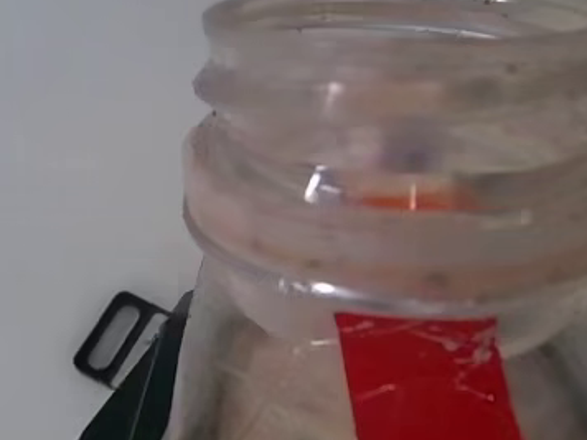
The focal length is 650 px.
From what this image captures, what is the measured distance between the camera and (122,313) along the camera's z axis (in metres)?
0.552

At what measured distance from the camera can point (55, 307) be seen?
21.19 inches

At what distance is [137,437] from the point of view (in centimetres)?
6.8

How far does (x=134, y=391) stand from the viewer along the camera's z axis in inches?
2.87
